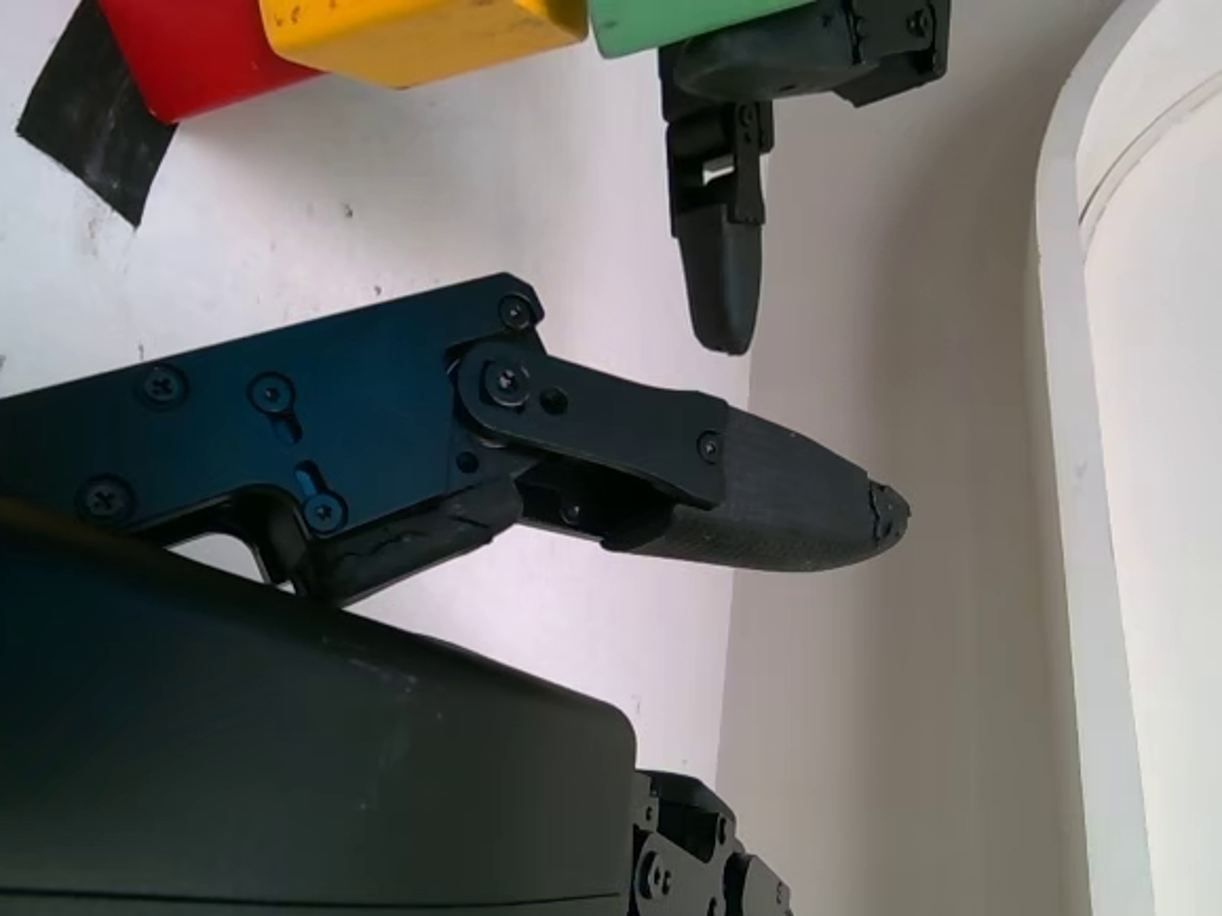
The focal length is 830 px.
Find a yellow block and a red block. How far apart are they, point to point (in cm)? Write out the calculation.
Yellow block: pixel (393, 43), depth ≈ 16.1 cm
Red block: pixel (197, 53), depth ≈ 17.5 cm
Gap across the image ≈ 4.5 cm
Depth gap = 17.5 - 16.1 = 1.4 cm
Straight-line distance = √(gap across the image² + depth gap²) = √(4.5² + 1.4²) = 4.7 cm
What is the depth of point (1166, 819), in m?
0.602
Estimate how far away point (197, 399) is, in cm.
7.6
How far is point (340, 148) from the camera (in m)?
0.252
